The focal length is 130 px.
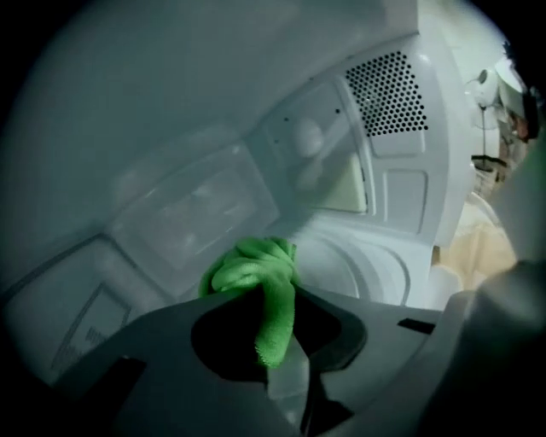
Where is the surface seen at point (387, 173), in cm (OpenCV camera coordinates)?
(10.3, -4.2, 9.1)

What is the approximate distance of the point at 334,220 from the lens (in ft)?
0.584

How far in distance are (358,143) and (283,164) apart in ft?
0.377

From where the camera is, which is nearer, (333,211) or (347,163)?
(347,163)

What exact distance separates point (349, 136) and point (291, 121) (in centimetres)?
7.1

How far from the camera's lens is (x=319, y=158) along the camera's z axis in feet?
0.453

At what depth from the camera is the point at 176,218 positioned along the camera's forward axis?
7.68 inches

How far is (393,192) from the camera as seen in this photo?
0.096 meters

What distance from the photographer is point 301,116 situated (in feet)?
0.385

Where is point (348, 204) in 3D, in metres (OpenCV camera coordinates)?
(0.092, -0.018, 0.147)

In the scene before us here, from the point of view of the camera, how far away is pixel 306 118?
0.377ft

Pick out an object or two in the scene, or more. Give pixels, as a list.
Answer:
- round glass turntable plate [366, 265]
- green cloth [256, 276]

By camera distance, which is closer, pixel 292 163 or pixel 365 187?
pixel 365 187

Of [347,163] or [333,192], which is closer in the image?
[347,163]

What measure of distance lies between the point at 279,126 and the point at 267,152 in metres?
0.056

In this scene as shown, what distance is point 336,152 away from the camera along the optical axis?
118mm

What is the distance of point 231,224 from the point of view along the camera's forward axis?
25.7 cm
